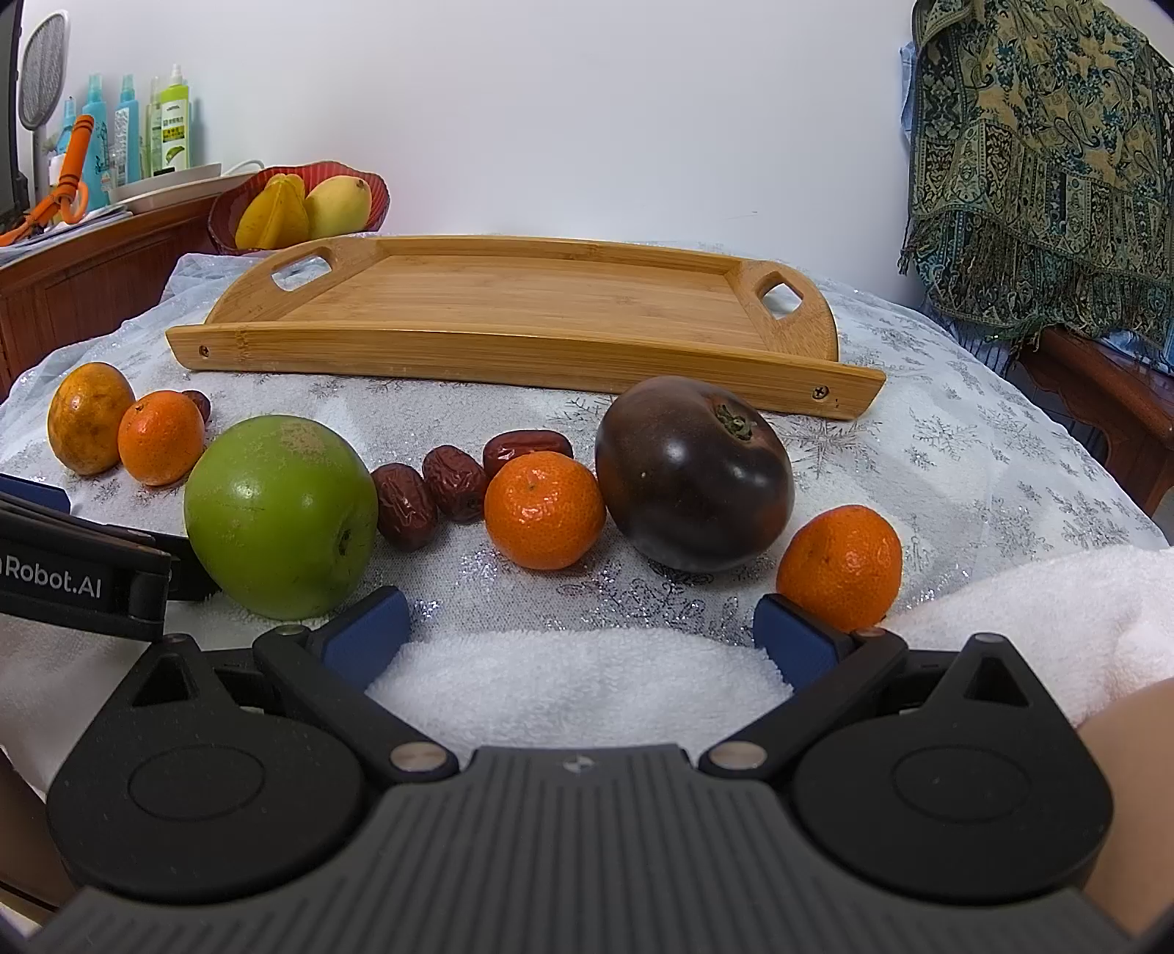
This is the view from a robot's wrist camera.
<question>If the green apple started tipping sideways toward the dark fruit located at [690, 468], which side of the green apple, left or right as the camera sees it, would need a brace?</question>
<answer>Right.</answer>
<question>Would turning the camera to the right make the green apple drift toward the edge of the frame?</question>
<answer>Yes.</answer>
